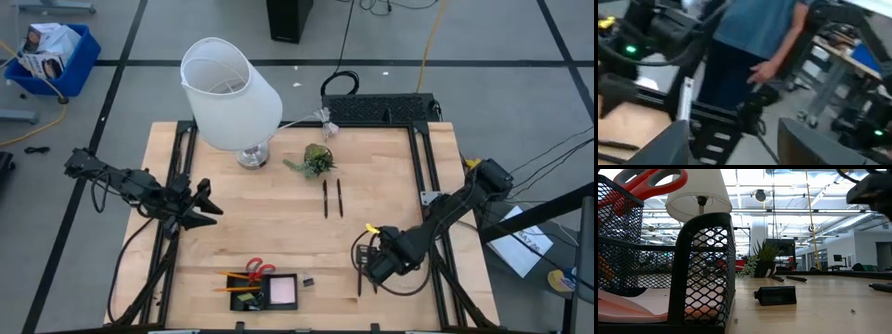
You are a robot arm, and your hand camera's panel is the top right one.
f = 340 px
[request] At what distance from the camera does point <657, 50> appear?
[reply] In camera coordinates, point <657, 50> has a depth of 50.4 cm.
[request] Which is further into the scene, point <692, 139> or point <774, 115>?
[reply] Of point <692, 139> and point <774, 115>, the one sitting further away is point <774, 115>.
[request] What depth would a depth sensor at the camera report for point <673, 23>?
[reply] In camera coordinates, point <673, 23> has a depth of 48.6 cm.
